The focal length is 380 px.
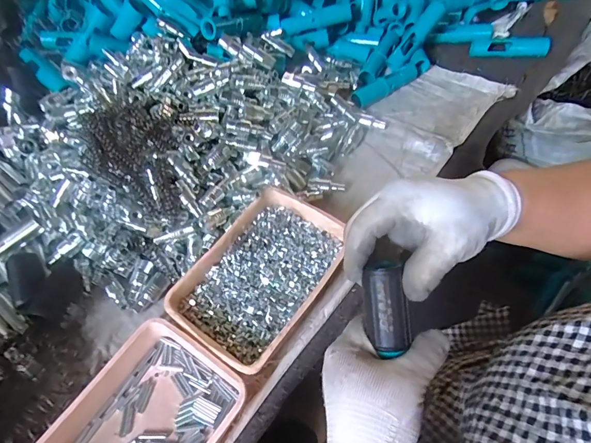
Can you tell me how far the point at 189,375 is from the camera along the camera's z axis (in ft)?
1.349

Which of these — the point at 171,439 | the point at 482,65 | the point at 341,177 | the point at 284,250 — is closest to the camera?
the point at 171,439

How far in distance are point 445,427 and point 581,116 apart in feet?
2.259

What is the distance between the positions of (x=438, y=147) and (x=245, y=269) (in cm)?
33.3

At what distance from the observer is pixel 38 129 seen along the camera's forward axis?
0.550 metres

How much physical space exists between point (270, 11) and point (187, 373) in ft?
1.914

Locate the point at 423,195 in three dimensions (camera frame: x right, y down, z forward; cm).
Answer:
(9.5, -1.9, 28.4)

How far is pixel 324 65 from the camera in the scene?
2.246 feet

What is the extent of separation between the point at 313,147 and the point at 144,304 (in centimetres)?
31.0

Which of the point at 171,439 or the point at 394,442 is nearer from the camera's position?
the point at 394,442

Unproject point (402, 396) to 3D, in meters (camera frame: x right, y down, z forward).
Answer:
(0.071, 0.116, 0.253)

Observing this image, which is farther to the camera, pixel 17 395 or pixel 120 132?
pixel 120 132

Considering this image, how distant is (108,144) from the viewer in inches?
18.24

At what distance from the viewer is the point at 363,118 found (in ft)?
1.982

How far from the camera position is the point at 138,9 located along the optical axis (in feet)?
1.951

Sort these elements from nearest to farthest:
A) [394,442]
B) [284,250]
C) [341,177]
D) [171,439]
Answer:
[394,442], [171,439], [284,250], [341,177]

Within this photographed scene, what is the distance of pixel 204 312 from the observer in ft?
1.441

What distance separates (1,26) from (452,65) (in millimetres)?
776

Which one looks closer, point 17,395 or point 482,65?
point 17,395

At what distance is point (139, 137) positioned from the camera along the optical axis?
0.494 metres

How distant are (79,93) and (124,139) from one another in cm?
14.9

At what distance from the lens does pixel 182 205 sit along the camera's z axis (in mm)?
478

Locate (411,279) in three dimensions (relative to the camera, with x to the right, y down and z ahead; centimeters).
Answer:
(8.2, 4.1, 27.2)
